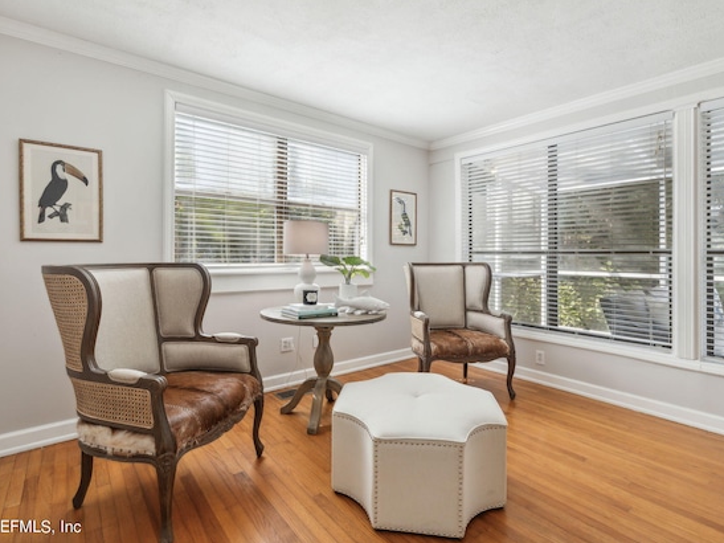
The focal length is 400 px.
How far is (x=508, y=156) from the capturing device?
3.91 metres

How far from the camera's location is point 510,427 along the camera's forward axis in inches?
105

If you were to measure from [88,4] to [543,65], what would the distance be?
2763mm

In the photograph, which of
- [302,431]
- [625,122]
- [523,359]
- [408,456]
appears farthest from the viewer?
[523,359]

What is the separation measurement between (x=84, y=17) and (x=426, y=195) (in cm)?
337

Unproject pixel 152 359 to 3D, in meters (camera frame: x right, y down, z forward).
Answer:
(-1.12, 0.47, 2.12)

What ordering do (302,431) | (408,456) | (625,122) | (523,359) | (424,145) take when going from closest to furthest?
(408,456) → (302,431) → (625,122) → (523,359) → (424,145)

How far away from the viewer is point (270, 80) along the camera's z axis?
2.97 m

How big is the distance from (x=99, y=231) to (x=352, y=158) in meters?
2.31

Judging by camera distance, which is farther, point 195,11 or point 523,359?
point 523,359

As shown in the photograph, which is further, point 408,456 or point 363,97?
point 363,97

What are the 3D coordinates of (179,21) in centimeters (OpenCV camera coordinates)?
(-104, -142, 223)

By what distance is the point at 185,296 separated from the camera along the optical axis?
7.37ft

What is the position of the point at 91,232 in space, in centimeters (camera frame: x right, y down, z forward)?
(-170, -25, 247)

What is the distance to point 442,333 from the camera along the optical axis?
3.32 metres

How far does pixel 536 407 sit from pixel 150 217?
3130 millimetres

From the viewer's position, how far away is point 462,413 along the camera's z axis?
5.71 feet

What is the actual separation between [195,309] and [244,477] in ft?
3.07

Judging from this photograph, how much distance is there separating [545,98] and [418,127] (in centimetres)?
121

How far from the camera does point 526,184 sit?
3.76m

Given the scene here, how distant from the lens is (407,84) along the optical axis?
9.86 feet

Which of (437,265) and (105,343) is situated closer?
(105,343)

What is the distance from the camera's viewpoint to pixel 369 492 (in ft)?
5.48
